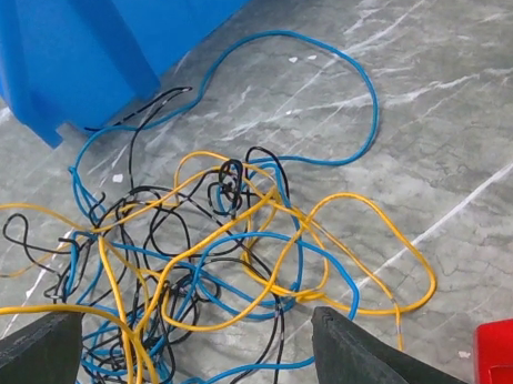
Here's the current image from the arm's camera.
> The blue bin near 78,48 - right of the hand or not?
no
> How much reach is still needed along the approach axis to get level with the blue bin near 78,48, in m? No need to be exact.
Roughly 0.16 meters ahead of the tips.
